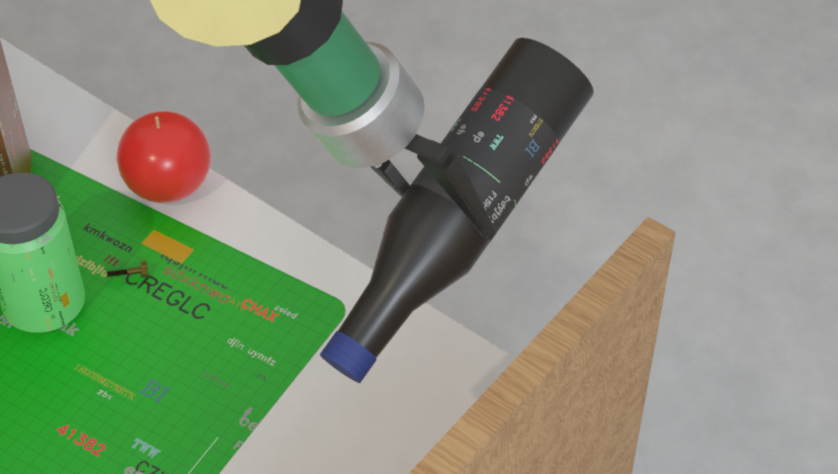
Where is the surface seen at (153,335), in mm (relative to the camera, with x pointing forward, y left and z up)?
(1174, 191, -71)

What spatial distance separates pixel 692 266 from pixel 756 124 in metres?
0.266

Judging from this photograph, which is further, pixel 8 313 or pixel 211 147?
pixel 211 147

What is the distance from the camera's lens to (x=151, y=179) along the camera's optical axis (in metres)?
1.213

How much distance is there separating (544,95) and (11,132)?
0.437 metres

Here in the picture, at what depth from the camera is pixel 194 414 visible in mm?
1130

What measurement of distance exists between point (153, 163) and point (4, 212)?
0.143m

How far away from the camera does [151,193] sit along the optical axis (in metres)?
1.222

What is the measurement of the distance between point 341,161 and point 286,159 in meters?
1.229

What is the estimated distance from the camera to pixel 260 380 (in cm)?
114.8

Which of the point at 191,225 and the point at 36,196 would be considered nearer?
the point at 36,196

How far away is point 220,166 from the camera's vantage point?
2.117 m

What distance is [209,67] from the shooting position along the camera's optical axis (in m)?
2.236

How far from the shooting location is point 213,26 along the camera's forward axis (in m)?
0.780

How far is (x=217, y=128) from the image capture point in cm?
216.0

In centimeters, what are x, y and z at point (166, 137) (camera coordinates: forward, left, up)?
(121.3, 18.8, 7.4)

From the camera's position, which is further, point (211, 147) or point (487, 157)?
point (211, 147)
